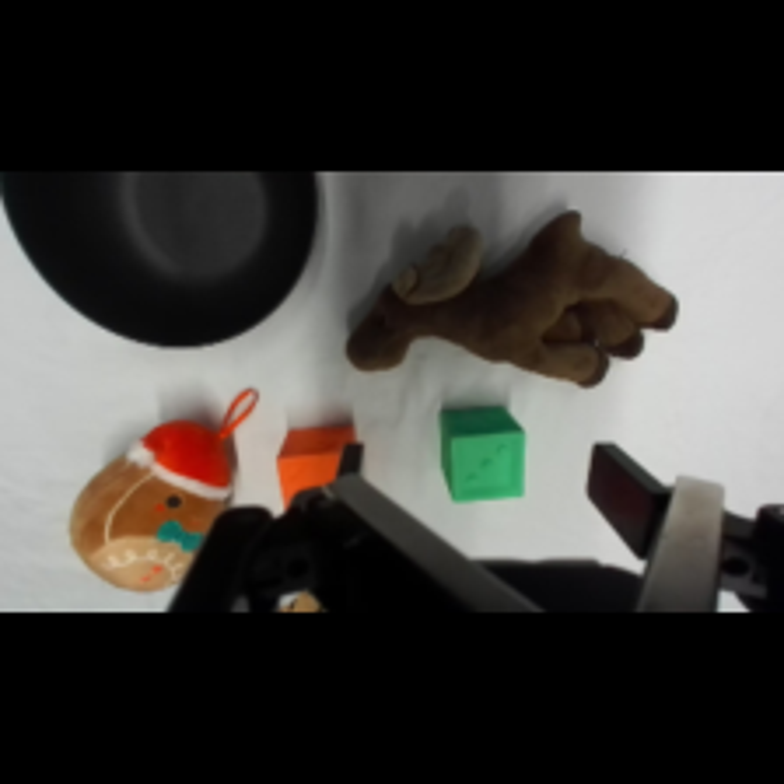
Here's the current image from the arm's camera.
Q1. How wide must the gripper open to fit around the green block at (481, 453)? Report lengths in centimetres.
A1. 6.0 centimetres

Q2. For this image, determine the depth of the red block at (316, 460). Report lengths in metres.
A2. 0.309 metres

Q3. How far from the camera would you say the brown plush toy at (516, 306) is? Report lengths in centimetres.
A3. 27.9 centimetres

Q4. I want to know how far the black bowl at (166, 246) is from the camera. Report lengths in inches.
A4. 11.8 inches

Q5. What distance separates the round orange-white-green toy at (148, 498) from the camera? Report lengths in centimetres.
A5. 28.8 centimetres

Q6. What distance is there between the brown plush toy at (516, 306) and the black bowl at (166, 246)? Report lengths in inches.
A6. 9.7 inches

